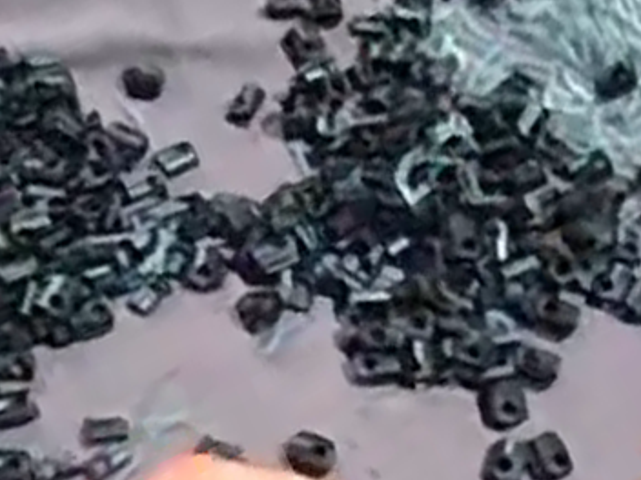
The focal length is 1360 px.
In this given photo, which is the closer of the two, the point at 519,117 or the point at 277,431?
the point at 277,431

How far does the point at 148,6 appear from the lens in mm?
534

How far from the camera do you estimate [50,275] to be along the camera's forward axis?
17.72 inches

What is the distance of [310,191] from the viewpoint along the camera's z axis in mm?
467

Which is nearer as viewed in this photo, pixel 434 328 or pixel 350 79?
pixel 434 328

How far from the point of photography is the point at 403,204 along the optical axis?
18.10 inches

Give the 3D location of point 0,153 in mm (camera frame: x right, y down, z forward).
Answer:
(-110, -30, 471)

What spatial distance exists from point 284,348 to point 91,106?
4.79 inches

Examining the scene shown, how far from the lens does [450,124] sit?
1.581 ft

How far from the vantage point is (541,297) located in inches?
17.69

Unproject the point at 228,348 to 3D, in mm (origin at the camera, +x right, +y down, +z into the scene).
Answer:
(-31, 36, 450)

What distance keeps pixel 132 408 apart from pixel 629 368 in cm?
16.4

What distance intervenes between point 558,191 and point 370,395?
0.098m

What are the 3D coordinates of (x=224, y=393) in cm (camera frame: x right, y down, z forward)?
(-3.1, 5.0, 44.0)

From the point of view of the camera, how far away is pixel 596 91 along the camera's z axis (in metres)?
0.495

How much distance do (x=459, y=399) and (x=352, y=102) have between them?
0.124m

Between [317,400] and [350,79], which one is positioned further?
[350,79]

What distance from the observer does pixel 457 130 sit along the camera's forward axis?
480mm

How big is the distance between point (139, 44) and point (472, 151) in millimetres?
133

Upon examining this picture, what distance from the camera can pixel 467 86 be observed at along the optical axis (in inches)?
19.59

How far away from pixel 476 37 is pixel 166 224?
0.460ft
